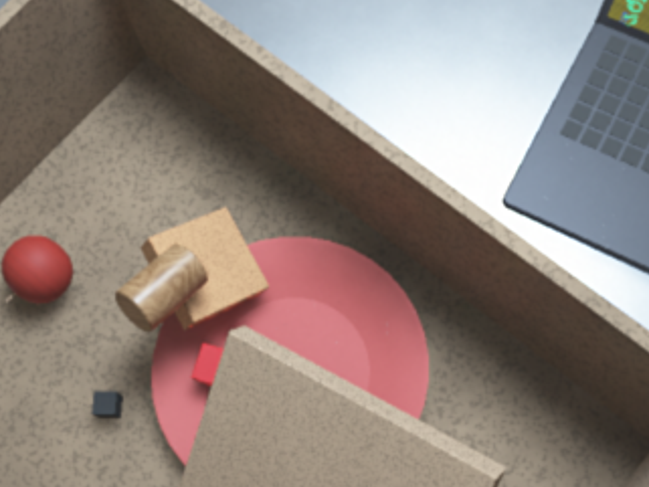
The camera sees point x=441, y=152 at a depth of 87.1 centimeters.
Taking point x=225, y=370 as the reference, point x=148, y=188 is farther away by 20.0 centimeters.
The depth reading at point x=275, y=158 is 87.7 centimeters.
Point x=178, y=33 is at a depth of 80.0 centimeters.
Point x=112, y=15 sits 84.7 centimeters from the camera.
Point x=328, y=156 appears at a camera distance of 77.5 centimeters.
